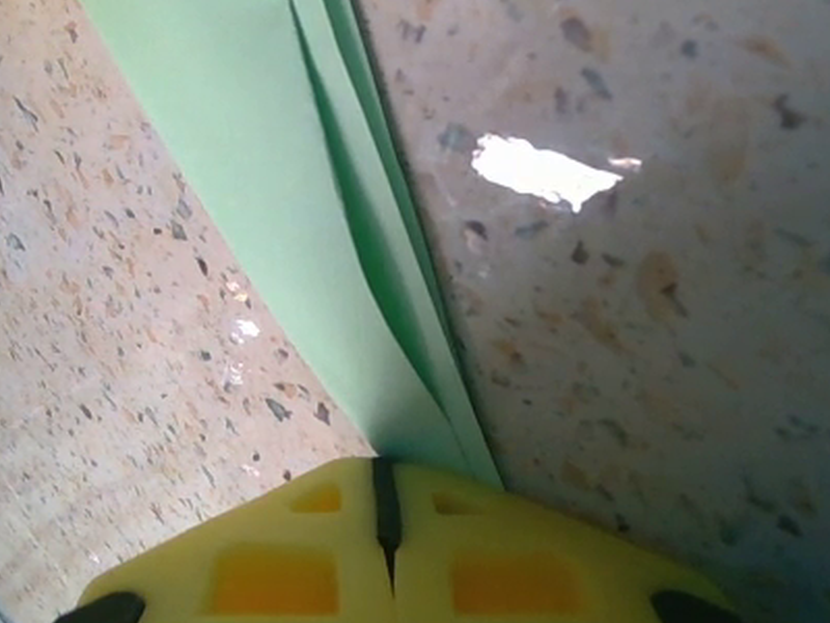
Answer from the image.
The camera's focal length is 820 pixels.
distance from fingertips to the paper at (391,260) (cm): 3
